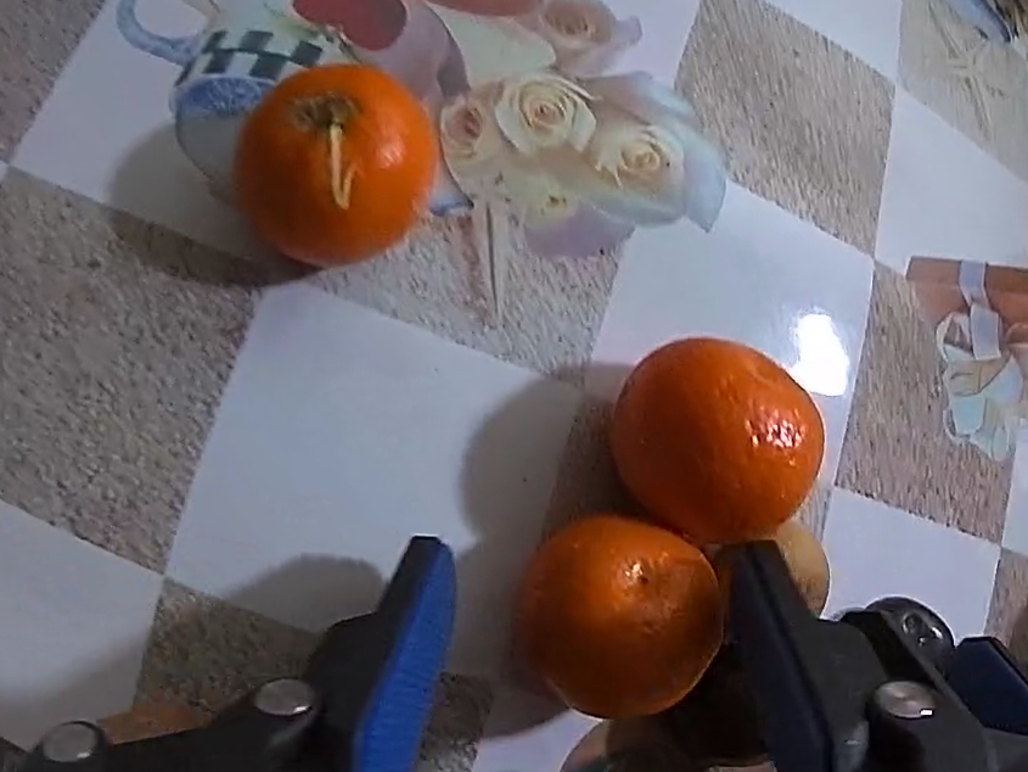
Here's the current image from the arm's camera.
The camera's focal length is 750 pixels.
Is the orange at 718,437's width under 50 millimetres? Yes
